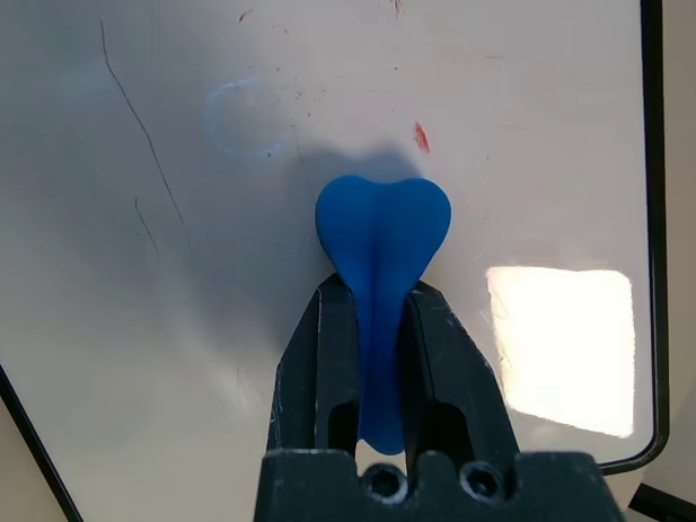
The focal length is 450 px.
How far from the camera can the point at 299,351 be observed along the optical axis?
0.09 metres

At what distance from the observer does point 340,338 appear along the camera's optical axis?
9.2cm

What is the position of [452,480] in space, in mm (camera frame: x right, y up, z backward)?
(15, -31, -63)

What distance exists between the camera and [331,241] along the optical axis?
0.10 m

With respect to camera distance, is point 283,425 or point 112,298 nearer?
point 283,425

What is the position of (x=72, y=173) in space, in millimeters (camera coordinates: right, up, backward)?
(-69, 22, -108)

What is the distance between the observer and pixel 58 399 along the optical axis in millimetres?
127

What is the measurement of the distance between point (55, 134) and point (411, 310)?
9.5cm

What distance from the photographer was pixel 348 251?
103 millimetres

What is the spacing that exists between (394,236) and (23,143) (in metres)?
0.09

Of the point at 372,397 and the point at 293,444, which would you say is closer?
the point at 293,444

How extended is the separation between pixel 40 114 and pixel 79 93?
11 mm

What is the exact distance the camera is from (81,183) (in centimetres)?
10.9

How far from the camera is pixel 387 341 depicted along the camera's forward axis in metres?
0.11

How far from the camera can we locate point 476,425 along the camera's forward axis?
77 mm

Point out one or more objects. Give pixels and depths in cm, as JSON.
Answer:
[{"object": "blue eraser", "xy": [379, 232], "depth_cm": 10.2}]

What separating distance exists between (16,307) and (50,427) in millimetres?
39
